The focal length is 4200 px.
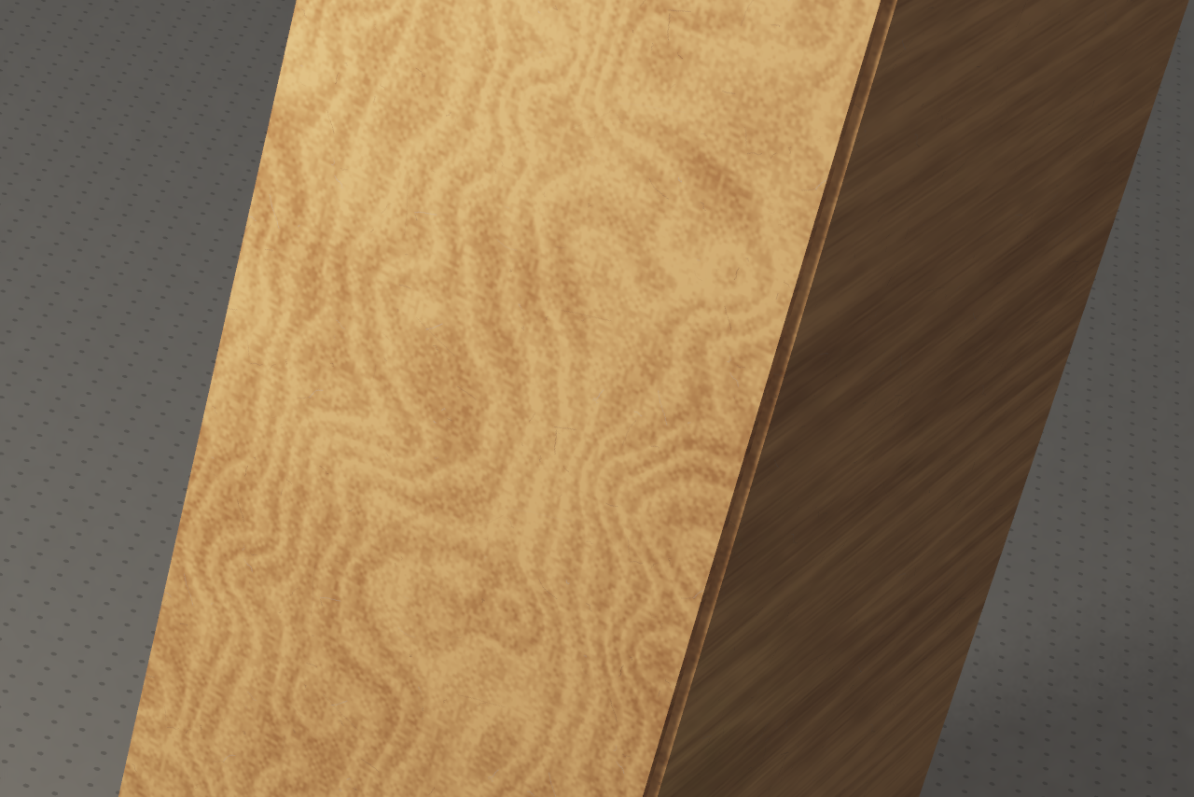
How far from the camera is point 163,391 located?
1.999 meters

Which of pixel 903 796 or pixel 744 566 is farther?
pixel 903 796

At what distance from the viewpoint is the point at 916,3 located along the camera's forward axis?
119.4 centimetres

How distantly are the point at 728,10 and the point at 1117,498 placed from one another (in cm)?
96.9

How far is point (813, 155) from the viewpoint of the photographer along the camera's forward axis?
120.5 cm

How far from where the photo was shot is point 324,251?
1304 mm

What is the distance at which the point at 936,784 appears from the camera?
1.866 m

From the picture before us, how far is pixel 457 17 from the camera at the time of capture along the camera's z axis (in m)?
1.250

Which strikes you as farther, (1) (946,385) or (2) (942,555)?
(2) (942,555)

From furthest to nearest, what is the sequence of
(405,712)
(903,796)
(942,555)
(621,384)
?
1. (903,796)
2. (942,555)
3. (405,712)
4. (621,384)

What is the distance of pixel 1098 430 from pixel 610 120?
99.3cm

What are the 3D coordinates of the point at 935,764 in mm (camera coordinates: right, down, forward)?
(151, 164, 1879)

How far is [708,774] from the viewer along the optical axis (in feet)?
4.435

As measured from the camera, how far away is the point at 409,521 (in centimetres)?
132.3

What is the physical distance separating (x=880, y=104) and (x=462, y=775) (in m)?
0.278

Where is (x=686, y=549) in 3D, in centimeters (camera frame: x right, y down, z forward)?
(2.7, 4.6, 127.3)

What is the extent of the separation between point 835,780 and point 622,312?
0.971 ft

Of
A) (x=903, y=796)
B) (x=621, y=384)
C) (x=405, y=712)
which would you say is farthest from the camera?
(x=903, y=796)

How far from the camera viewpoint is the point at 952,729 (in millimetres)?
1908

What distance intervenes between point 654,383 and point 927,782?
2.116 ft

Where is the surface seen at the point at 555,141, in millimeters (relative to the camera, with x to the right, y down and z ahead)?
(-12, -76, 1248)

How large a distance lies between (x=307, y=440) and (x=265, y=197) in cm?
8.1
